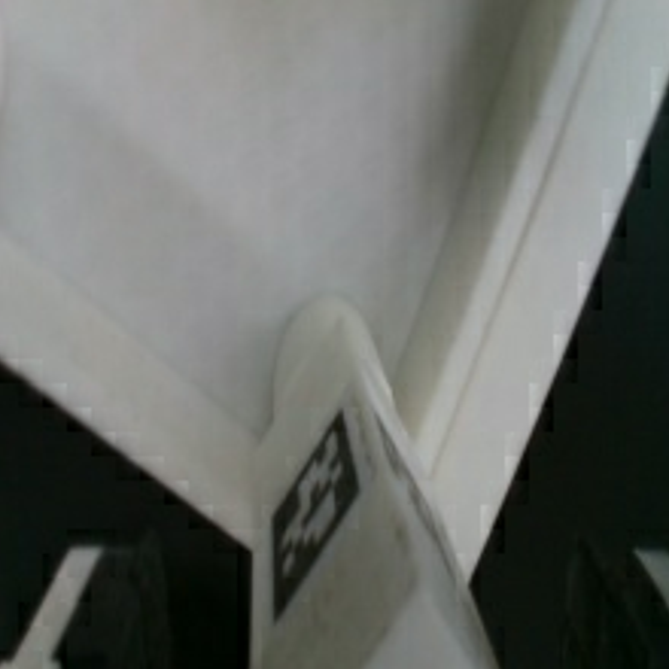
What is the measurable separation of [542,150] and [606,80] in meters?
0.018

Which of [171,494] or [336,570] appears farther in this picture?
[171,494]

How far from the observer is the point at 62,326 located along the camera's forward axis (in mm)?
122

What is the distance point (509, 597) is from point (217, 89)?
139mm

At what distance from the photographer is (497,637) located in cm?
17.7

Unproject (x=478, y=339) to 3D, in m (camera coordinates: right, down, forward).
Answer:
(0.038, 0.001, 0.125)

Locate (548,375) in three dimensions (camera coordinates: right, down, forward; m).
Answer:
(0.058, 0.006, 0.129)

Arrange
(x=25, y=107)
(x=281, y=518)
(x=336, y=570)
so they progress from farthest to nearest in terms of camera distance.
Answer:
1. (x=25, y=107)
2. (x=281, y=518)
3. (x=336, y=570)

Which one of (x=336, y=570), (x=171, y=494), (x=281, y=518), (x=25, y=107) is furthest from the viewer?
(x=171, y=494)

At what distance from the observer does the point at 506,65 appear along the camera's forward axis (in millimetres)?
140

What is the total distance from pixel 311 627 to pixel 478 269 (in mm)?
73

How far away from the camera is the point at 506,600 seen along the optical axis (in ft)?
0.574

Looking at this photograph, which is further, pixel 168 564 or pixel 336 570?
pixel 168 564

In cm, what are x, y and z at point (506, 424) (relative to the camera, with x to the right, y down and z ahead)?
(4.7, 1.4, 13.0)

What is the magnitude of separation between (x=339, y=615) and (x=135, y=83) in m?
0.100

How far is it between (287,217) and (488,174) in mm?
57

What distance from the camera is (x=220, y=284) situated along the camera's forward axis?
0.141 m

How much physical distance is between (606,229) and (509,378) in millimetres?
32

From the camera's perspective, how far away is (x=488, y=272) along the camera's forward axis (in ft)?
0.403

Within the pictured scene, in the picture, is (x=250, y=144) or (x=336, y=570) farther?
(x=250, y=144)

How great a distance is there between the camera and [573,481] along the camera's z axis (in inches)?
6.67

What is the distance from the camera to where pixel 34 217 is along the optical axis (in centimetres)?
13.1

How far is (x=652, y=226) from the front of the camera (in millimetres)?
156
